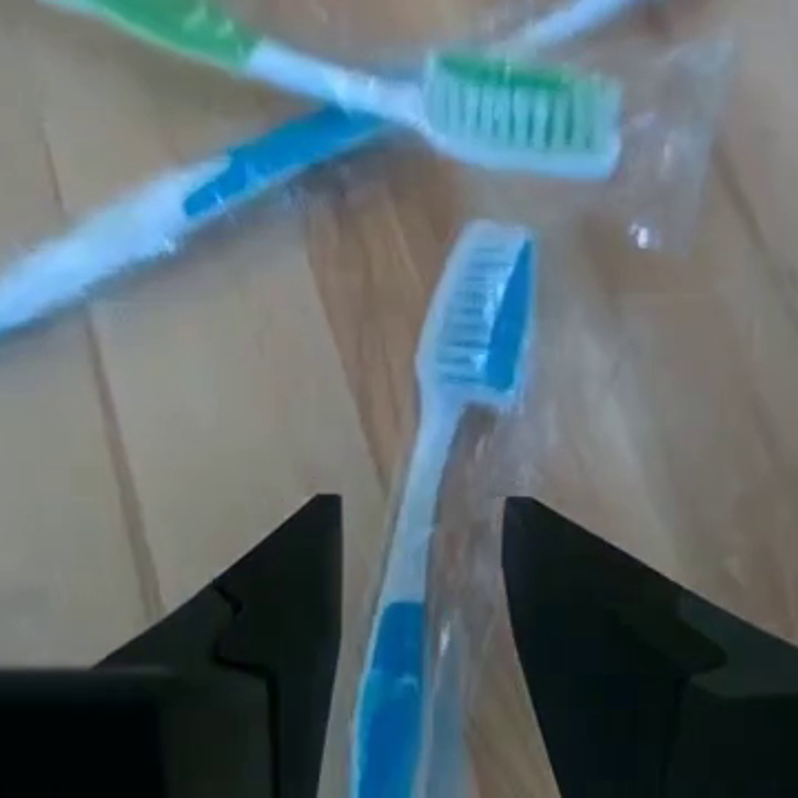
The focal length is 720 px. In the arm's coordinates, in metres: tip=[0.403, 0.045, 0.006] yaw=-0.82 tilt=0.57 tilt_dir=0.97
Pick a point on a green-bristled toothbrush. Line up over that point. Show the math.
Green-bristled toothbrush: at (499, 100)
Going straight down, the gripper lands at: (427, 526)
Gap right in the image ≈ 0.013 m
Gap up in the image ≈ 0.059 m
Image right, in the arm's axes = (cos(yaw), sin(yaw)) = (cos(-0.82), sin(-0.82)) = (0.682, -0.731)
Image up, in the arm's axes = (-sin(yaw), cos(yaw)) = (0.731, 0.682)
Move = gap right × image right + gap up × image up = 0.013 × (0.682, -0.731) + 0.059 × (0.731, 0.682) = (0.052, 0.031) m
Goal = tip + move = (0.403, 0.045) + (0.052, 0.031) = (0.455, 0.076) m
Distance to move = √(0.052² + 0.031²) = 0.061 m
Already lined up (within 0.02 m)? 0.061 ≥ 0.02, so no
